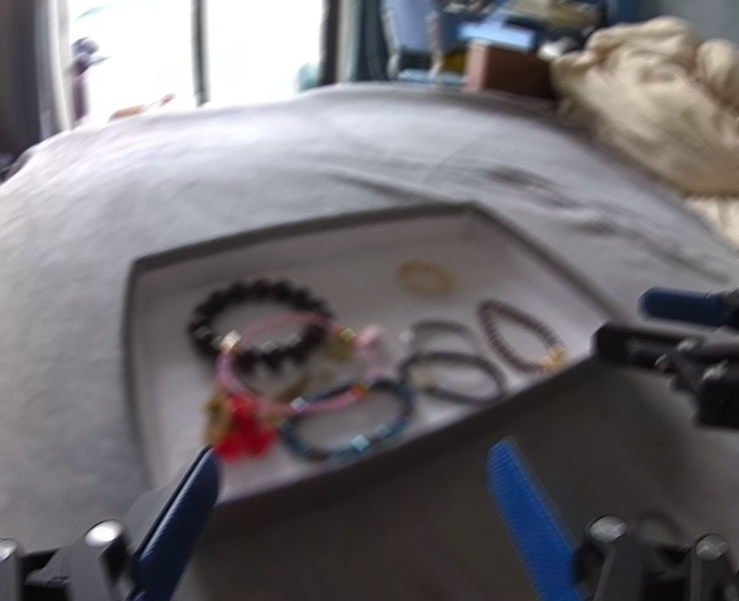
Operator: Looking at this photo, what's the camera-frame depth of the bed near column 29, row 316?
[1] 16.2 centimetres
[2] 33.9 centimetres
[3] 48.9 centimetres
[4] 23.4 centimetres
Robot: 4
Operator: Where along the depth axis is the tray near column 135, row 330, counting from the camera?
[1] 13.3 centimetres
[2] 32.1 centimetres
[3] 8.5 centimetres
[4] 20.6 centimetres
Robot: 4
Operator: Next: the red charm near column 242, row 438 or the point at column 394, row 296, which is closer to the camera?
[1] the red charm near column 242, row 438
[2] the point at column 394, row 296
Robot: 1
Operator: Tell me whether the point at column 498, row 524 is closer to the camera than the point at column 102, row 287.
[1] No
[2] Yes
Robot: 2
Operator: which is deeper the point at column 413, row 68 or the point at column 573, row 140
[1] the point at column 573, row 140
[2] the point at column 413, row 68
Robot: 2
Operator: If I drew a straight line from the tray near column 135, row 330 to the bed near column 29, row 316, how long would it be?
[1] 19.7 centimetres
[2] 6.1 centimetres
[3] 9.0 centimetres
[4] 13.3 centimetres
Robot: 4
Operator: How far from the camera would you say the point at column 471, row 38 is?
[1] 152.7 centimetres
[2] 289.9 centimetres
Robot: 1
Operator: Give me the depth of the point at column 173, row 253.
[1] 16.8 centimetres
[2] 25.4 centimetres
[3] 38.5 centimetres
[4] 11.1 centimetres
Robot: 2
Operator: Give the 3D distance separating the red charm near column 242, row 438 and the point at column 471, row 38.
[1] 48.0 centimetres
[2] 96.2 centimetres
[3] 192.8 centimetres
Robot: 3
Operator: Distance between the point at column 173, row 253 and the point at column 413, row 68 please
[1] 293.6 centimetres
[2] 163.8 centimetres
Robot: 2
